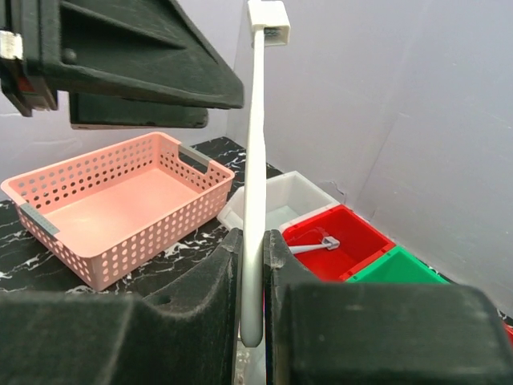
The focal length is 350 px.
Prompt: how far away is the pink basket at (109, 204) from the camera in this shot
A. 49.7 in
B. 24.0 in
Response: B

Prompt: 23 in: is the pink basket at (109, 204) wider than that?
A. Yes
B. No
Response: B

